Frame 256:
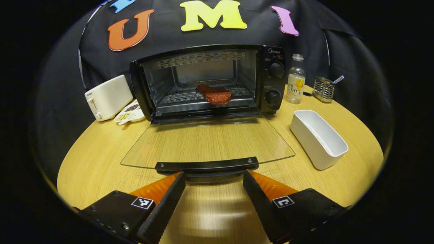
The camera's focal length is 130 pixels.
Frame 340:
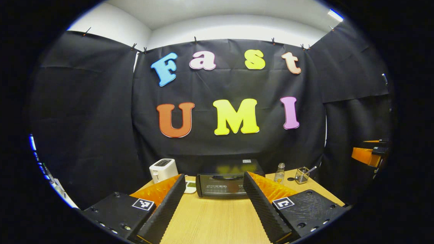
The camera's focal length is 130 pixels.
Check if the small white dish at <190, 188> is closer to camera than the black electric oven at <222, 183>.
nope

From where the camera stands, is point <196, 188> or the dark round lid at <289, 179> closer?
point <196, 188>

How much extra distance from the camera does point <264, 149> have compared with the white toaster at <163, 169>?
23 centimetres

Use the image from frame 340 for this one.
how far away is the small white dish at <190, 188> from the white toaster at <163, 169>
20 centimetres

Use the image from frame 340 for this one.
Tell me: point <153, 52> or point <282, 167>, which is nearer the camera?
point <282, 167>

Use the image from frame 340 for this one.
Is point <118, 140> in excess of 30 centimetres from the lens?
yep

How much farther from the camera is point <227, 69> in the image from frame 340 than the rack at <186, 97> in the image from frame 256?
55 centimetres

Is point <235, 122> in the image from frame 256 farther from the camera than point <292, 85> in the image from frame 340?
nope

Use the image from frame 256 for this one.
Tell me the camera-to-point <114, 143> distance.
23 centimetres

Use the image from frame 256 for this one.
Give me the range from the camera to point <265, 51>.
18 centimetres

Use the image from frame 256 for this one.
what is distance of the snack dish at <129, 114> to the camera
34 centimetres

